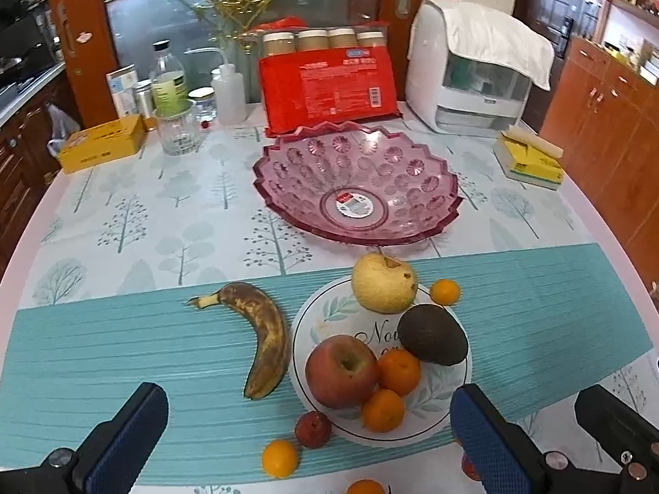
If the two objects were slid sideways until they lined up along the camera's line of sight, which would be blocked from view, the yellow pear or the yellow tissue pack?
the yellow tissue pack

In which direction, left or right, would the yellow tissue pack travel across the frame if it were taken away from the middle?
right

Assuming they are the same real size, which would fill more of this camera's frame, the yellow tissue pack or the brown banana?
the brown banana

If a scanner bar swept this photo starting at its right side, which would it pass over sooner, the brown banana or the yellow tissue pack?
the yellow tissue pack

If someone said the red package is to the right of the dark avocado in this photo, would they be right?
no

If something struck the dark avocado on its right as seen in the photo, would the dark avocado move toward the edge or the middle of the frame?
the middle

